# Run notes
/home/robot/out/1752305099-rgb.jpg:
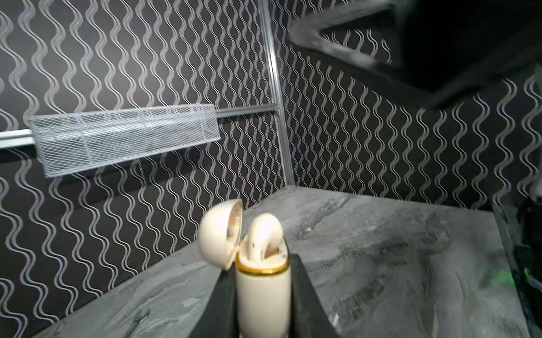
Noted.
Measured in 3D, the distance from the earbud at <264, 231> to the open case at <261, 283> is 0.020m.
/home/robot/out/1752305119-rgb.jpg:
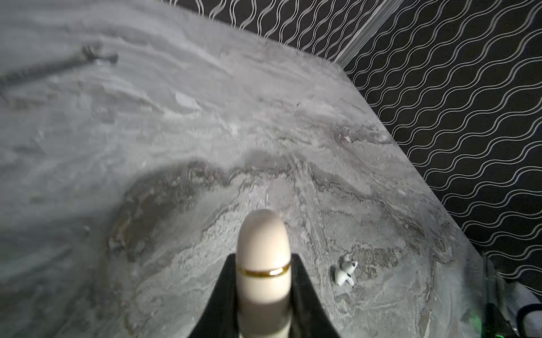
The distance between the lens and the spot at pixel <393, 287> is 0.278m.
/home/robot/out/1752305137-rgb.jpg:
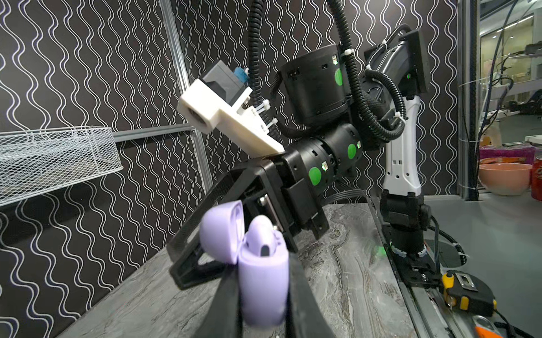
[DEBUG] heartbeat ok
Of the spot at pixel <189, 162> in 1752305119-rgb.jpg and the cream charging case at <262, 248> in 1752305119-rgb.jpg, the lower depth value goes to the cream charging case at <262, 248> in 1752305119-rgb.jpg.
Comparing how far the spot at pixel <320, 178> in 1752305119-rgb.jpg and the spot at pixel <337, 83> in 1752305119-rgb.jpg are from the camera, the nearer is the spot at pixel <320, 178> in 1752305119-rgb.jpg.
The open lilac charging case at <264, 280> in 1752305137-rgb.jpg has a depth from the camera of 0.067m.
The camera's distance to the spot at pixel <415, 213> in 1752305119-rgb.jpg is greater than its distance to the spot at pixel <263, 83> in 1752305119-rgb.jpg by 0.064m.
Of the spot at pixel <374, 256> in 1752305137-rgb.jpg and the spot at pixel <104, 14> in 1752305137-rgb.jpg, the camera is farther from the spot at pixel <104, 14> in 1752305137-rgb.jpg.
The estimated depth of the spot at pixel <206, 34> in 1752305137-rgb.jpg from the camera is 0.823m.
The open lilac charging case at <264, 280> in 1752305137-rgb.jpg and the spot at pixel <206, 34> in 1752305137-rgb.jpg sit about 0.967m from each other.
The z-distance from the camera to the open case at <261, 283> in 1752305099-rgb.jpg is 0.065m.
